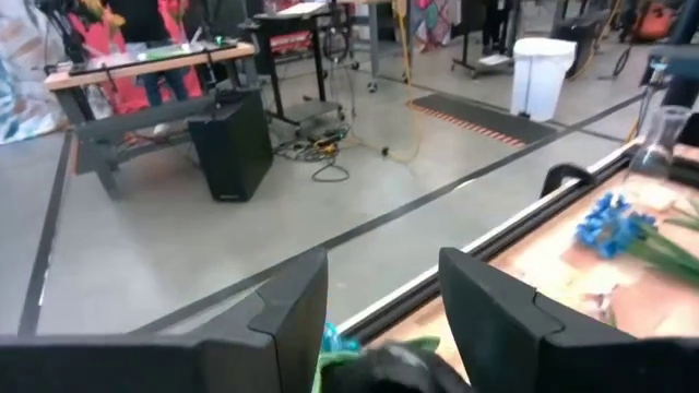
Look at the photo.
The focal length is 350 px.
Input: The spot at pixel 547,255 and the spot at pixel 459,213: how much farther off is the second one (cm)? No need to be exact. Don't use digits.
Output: One hundred forty-nine centimetres.
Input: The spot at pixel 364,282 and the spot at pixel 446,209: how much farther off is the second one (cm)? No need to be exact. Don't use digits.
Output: Forty-one centimetres.
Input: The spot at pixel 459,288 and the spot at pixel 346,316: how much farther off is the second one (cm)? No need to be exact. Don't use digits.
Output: One hundred thirty-seven centimetres.
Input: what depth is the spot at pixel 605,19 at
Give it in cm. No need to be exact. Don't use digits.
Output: Three hundred sixty-eight centimetres.
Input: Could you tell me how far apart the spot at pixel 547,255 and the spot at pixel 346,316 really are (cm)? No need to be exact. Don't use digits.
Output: One hundred nine centimetres.
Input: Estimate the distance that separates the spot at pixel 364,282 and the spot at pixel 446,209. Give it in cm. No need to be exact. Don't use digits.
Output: Seventy-one centimetres.
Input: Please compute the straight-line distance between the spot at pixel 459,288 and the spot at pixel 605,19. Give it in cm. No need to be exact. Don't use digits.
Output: Four hundred eighty-five centimetres.
